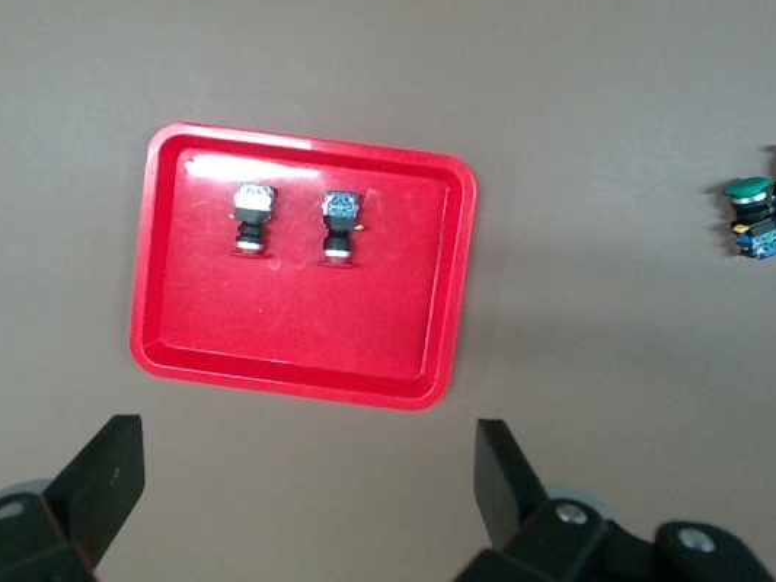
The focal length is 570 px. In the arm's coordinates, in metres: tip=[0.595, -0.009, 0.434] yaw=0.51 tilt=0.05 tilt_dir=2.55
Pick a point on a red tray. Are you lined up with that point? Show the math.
Red tray: pixel (284, 320)
Going straight down, the gripper lands at: (346, 280)
Gap right in the image ≈ -0.068 m
Gap up in the image ≈ -0.042 m
Image right, in the arm's axes = (cos(yaw), sin(yaw)) = (cos(0.51), sin(0.51)) = (0.873, 0.488)
Image up, in the arm's axes = (-sin(yaw), cos(yaw)) = (-0.488, 0.873)
Move = gap right × image right + gap up × image up = -0.068 × (0.873, 0.488) + (-0.042) × (-0.488, 0.873) = (-0.039, -0.070) m
New position = tip + move = (0.595, -0.009) + (-0.039, -0.070) = (0.556, -0.079) m
Distance to move = √((-0.039)² + (-0.070)²) = 0.080 m
Lined up (within 0.02 m)? 0.080 ≥ 0.02, so no
